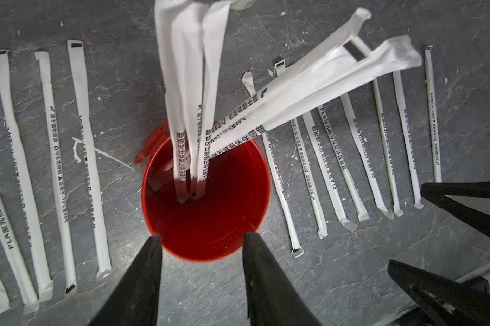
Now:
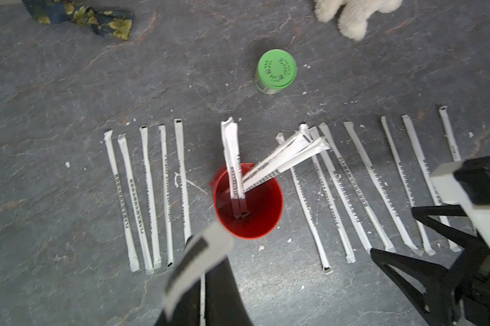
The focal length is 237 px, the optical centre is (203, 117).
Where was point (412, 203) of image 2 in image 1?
[388, 161]
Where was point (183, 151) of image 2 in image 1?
[87, 100]
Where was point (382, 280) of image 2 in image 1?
[351, 251]
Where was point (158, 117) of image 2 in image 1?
[33, 36]
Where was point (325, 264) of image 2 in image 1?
[295, 245]
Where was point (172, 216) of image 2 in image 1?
[70, 213]
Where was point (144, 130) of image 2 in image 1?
[0, 60]
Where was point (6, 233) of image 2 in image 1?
out of view
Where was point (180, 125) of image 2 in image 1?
[79, 53]
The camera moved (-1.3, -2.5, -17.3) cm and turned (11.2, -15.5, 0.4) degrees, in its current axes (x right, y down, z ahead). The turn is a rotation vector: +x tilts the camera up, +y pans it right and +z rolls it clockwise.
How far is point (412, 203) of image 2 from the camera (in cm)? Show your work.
In image 1: (388, 161)
Lens distortion: small
Without the rotation = (388, 161) rotated by (-11.2, 15.5, -0.4) degrees = (545, 234)
Disparity in x = 545 - 412 = 133 px
Pixels from centre = 545 - 203 = 342 px
Depth = (focal length * move right - pixels from centre * move ahead) / disparity = (237 * (-1.3) - 342 * (-17.3)) / 133 = (-308.1 - (-5916.6)) / 133 = 5608.5 / 133 = 42.2 cm
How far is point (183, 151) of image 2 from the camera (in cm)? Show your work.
In image 1: (87, 100)
Lens distortion: small
Without the rotation = (87, 100) rotated by (-11.2, 15.5, -0.4) degrees = (159, 147)
Disparity in x = 159 - 183 = -24 px
Pixels from centre = 159 - 203 = -44 px
Depth = (focal length * move right - pixels from centre * move ahead) / disparity = (237 * (-1.3) - (-44) * (-17.3)) / (-24) = (-308.1 - 761.2) / (-24) = -1069.3 / (-24) = 44.6 cm
